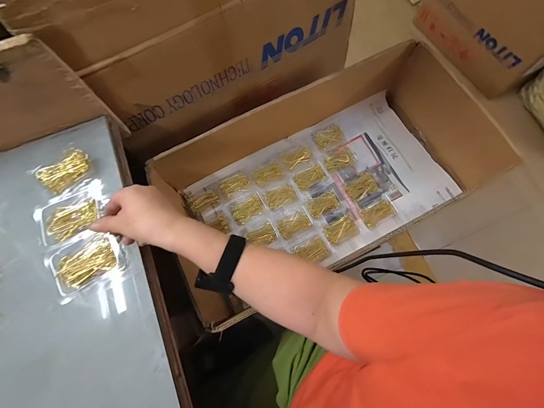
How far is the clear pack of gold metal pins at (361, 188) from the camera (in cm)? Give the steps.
Edge pixels: (347, 195), (375, 178)
Real size ≈ 7.6 cm
Size in pixels = sqrt((375 - 347)^2 + (195 - 178)^2) = 33 px
Focal length ≈ 270 px
Depth = focal length * real size / size in pixels = 270 * 7.6 / 33 = 62.2 cm
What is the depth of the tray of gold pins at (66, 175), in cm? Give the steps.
Edge pixels: (42, 185), (89, 157)
Real size ≈ 8.1 cm
Size in pixels = sqrt((89 - 42)^2 + (185 - 157)^2) = 55 px
Depth = focal length * real size / size in pixels = 270 * 8.1 / 55 = 39.8 cm
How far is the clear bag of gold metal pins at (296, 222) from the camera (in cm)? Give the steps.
Edge pixels: (278, 232), (308, 216)
Real size ≈ 7.8 cm
Size in pixels = sqrt((308 - 278)^2 + (232 - 216)^2) = 34 px
Depth = focal length * real size / size in pixels = 270 * 7.8 / 34 = 61.9 cm
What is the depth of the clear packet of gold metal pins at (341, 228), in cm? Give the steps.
Edge pixels: (326, 238), (355, 222)
Real size ≈ 7.3 cm
Size in pixels = sqrt((355 - 326)^2 + (238 - 222)^2) = 33 px
Depth = focal length * real size / size in pixels = 270 * 7.3 / 33 = 59.7 cm
